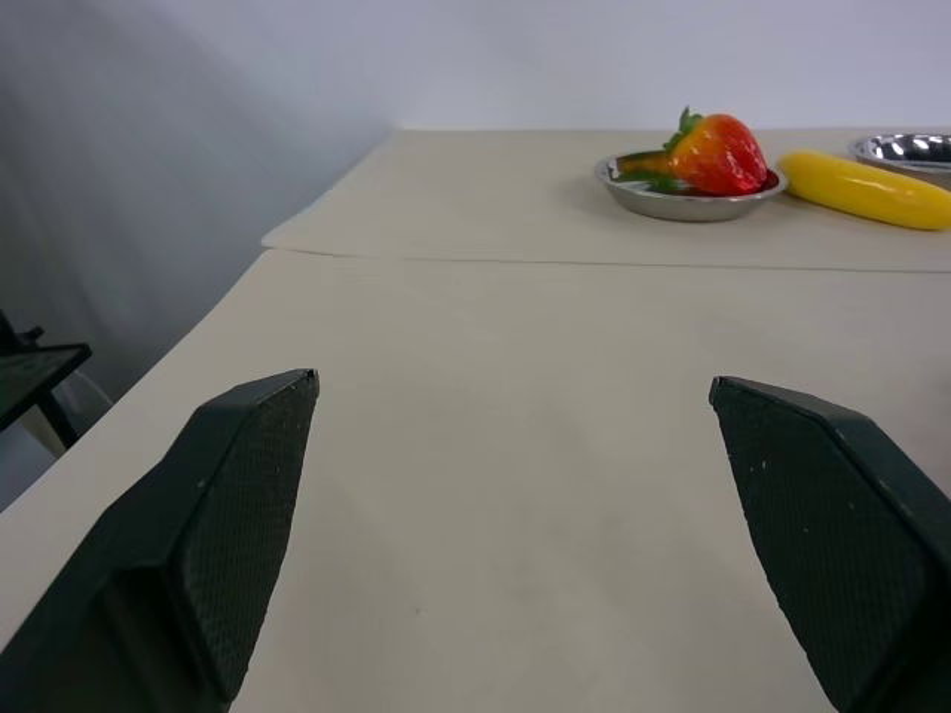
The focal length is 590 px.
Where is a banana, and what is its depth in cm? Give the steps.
Location: (867, 189)
Edges: (858, 216), (872, 167)
Size in the image = √((872 - 858)² + (216 - 167)²) = 51 px
Actual size ≈ 3.9 cm
Distance = focal length · actual size / size in the image = 590 · 3.9 / 51 = 45.1 cm
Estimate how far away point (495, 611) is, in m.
0.16
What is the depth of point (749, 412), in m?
0.09
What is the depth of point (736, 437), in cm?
9.6
